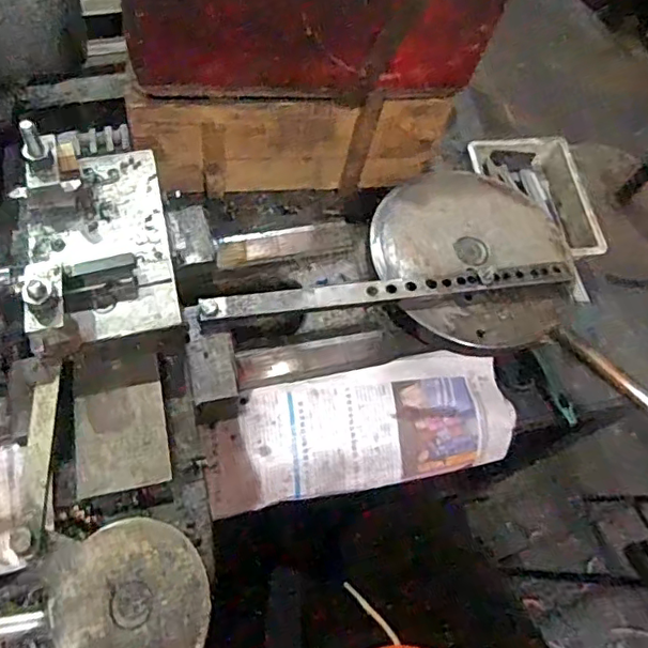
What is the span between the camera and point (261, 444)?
23.48 inches

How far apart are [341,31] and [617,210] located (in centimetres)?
146.5

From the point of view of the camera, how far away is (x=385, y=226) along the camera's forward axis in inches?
22.77

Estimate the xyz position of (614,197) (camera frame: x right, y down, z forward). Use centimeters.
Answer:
(79.8, -36.4, 174.5)

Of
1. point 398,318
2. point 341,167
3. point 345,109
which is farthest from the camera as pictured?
point 341,167

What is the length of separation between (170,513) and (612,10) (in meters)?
2.366

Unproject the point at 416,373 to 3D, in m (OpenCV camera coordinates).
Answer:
(0.090, 0.047, 0.636)

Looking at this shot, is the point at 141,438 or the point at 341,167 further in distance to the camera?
the point at 341,167

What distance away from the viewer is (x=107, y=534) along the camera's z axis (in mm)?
408

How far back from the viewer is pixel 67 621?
15.28 inches

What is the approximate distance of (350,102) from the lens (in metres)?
0.622

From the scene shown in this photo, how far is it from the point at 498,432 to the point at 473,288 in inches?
7.35

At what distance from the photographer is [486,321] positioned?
0.555 m

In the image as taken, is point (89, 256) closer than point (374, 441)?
Yes

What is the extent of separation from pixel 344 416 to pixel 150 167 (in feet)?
1.008

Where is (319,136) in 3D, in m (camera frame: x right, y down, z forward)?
(-0.007, -0.215, 0.664)

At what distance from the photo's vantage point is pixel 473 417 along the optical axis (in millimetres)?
651

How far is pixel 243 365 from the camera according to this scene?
0.522 meters

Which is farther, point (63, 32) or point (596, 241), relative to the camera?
point (596, 241)

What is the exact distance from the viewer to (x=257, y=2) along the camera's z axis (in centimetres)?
49.8

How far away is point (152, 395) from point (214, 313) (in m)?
0.086

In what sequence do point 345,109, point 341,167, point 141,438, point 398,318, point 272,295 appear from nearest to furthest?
point 141,438 < point 272,295 < point 398,318 < point 345,109 < point 341,167

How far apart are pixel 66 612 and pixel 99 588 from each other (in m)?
0.023
